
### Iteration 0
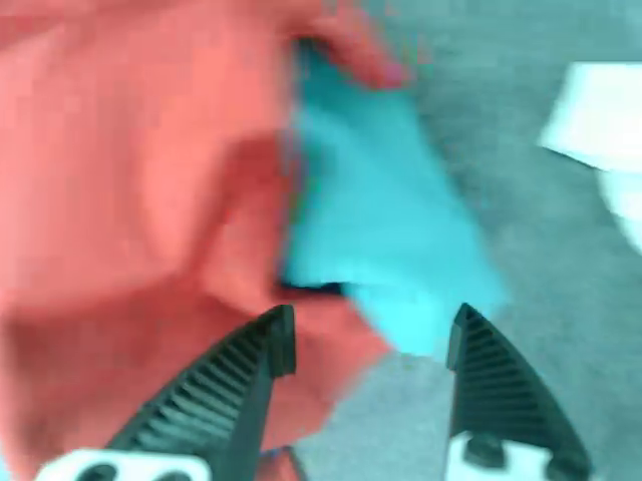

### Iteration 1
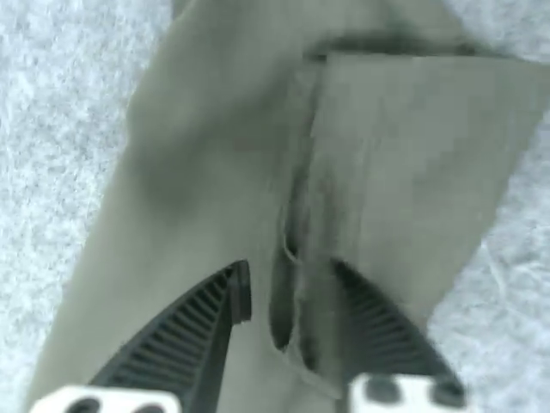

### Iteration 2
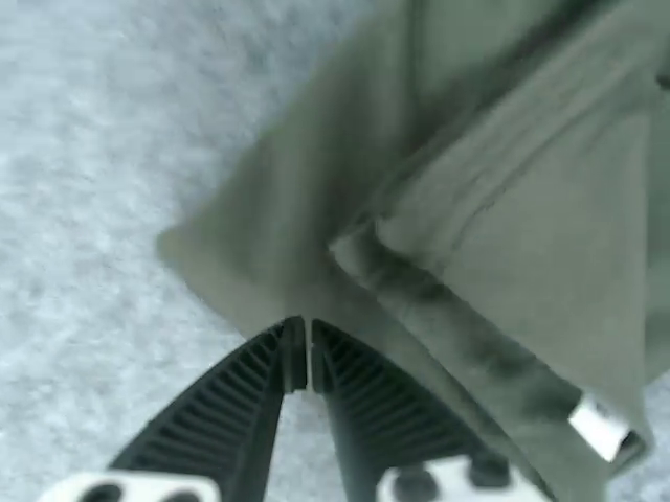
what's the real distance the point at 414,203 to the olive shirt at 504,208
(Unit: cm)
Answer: 2.6 cm.
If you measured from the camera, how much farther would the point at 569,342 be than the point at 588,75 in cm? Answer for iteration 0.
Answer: 3.2 cm.
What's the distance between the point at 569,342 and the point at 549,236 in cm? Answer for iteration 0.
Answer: 5.2 cm.
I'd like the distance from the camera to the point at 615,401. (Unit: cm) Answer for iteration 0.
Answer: 21.4 cm.
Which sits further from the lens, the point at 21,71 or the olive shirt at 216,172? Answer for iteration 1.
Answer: The point at 21,71.
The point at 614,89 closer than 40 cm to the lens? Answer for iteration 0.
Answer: Yes.
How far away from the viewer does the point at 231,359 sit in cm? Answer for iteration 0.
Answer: 10.7 cm.
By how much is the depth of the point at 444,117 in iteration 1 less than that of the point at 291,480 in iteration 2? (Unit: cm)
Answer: 4.6 cm.
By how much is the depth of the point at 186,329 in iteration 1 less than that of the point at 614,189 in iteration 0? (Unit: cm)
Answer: 8.6 cm.
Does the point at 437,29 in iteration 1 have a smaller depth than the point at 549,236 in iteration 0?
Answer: Yes.
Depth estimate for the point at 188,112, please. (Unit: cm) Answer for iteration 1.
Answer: 15.1 cm.
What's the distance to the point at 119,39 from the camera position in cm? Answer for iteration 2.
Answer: 15.6 cm.
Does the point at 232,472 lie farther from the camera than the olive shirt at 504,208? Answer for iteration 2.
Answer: No.
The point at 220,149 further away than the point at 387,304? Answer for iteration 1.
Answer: Yes.
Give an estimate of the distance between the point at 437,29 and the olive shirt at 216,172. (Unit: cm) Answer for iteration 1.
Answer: 9.5 cm.
